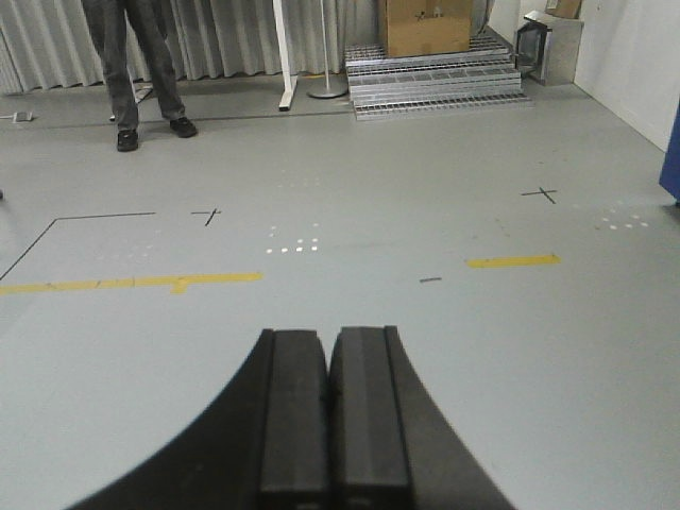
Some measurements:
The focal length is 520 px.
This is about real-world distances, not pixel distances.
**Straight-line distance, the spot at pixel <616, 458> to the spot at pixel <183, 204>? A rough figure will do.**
1.7 metres

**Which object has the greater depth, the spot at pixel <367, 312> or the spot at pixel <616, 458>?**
The spot at pixel <367, 312>

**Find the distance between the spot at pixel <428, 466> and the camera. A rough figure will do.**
0.1 metres

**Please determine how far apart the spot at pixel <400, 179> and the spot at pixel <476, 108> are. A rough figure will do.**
0.9 metres

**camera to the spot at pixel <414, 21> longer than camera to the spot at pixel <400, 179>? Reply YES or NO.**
YES

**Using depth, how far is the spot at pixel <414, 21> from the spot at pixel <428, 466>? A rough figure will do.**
3.2 metres

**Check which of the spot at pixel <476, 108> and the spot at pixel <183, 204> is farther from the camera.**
The spot at pixel <476, 108>

